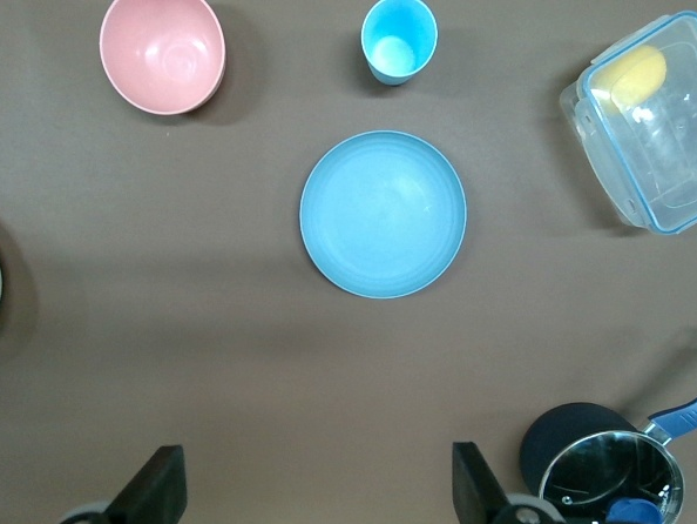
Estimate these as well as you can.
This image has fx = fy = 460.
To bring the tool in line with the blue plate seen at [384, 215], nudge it right.
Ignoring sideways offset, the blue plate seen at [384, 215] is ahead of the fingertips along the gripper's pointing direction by 40.8 centimeters.
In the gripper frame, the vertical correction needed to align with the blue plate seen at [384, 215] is 9.7 centimeters up.
